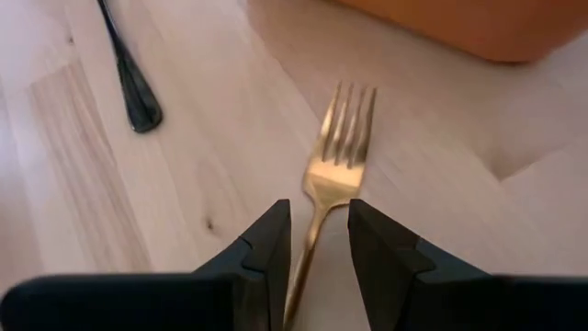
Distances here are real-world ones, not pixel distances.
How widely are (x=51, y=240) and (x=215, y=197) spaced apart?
82mm

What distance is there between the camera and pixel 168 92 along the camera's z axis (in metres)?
0.155

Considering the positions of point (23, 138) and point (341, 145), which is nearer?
point (341, 145)

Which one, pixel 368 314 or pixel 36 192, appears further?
pixel 36 192

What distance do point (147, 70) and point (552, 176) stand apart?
196 mm

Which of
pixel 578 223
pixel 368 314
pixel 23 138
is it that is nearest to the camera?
pixel 368 314

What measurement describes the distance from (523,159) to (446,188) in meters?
0.033

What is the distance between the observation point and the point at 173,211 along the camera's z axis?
0.440 feet

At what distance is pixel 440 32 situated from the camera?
0.128 meters

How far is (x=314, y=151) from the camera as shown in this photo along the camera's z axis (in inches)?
5.19

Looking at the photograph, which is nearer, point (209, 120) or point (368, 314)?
point (368, 314)

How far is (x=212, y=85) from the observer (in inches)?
6.02

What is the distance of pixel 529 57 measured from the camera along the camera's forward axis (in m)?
0.121

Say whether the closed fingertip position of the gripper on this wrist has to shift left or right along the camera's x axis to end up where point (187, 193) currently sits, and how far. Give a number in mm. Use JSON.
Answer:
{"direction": "left", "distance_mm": 58}

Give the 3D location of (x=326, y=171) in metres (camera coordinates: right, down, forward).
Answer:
(0.015, 0.002, 0.127)

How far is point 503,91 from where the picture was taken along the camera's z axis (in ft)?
0.424

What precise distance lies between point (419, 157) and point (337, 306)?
6.9cm

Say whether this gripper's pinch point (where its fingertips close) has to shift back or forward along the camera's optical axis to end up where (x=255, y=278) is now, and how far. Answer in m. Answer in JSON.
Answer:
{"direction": "back", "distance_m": 0.054}

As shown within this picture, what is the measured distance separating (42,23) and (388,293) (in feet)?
0.812

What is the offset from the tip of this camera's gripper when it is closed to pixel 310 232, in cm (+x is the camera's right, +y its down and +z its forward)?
(-0.3, 0.8, 1.3)

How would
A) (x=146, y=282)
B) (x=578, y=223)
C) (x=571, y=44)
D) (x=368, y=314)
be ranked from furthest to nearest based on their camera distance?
(x=571, y=44) > (x=578, y=223) > (x=368, y=314) > (x=146, y=282)

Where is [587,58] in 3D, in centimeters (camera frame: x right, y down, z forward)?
(12.8, -4.7, 12.9)

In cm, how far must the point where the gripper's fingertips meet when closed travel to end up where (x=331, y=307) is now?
3.5

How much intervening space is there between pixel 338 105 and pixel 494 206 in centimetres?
7.6

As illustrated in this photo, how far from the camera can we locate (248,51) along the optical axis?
0.156m

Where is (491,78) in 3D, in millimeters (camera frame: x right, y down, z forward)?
(89, -40, 132)

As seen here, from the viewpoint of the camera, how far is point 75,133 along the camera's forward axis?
0.512 ft
